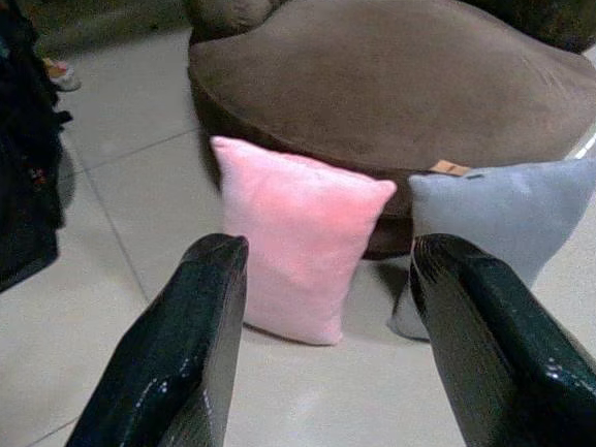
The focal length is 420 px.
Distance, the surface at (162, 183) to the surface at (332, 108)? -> Roughly 543 mm.
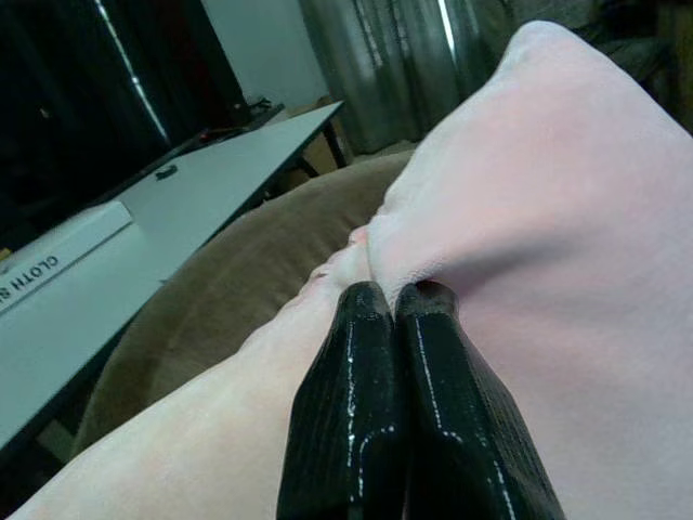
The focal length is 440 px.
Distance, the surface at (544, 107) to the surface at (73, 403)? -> Roughly 529 mm.
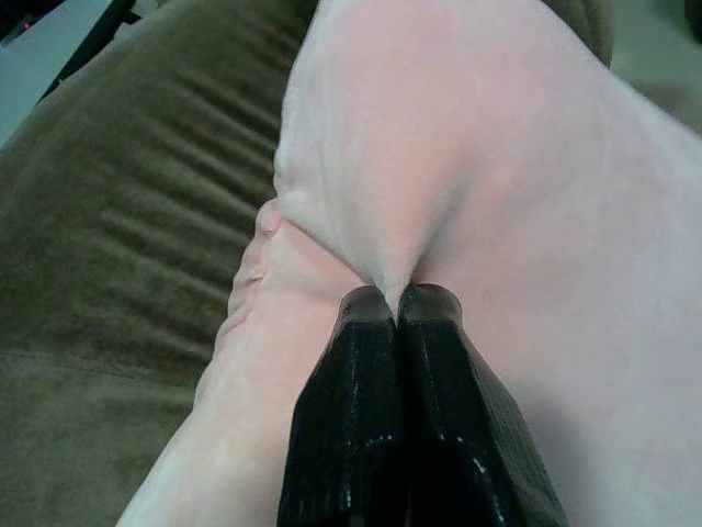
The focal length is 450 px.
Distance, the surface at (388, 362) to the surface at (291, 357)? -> Roughly 59 mm.
